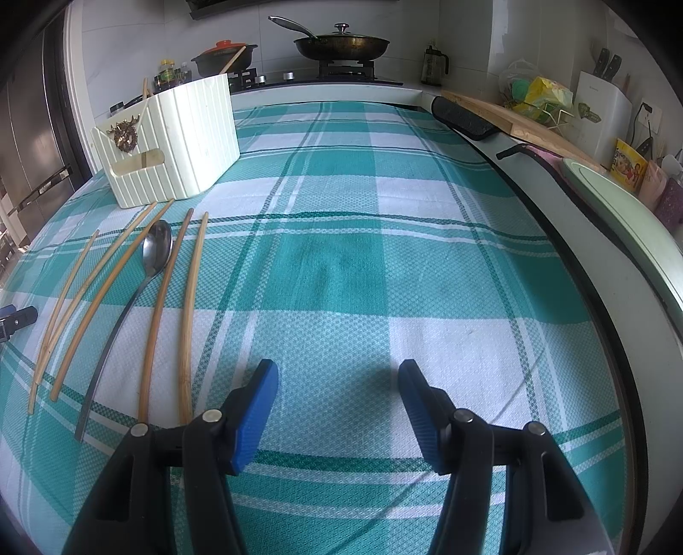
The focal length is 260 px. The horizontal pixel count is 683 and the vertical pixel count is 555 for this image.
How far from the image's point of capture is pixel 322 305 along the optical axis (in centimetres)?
14.7

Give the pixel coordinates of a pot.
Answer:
(224, 56)

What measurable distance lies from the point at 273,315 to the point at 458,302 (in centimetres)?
10.9

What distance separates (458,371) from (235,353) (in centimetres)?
11.6

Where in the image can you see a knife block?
(602,107)

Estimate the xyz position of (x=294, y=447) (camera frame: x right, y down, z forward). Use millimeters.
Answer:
(-18, 66, 100)

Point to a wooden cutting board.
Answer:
[512, 118]

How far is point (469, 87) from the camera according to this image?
0.581 metres

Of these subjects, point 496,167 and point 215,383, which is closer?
point 215,383

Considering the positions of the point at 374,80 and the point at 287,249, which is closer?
the point at 287,249

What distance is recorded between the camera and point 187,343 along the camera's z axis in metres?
0.130

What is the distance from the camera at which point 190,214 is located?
0.212 m

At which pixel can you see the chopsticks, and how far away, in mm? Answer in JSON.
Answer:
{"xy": [188, 308], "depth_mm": 145}

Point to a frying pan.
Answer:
(342, 45)

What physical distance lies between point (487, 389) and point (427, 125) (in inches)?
19.70

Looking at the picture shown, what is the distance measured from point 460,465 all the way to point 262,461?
3.24 inches

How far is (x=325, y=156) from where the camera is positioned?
0.934 ft

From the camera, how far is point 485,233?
19.2 centimetres

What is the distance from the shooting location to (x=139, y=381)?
0.114m

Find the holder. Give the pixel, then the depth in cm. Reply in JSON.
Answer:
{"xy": [175, 141], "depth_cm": 18.6}

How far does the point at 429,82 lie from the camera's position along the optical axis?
769 mm

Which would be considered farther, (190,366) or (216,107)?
(216,107)

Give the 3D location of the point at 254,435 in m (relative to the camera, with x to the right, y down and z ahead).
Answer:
(-0.028, 0.048, 0.078)
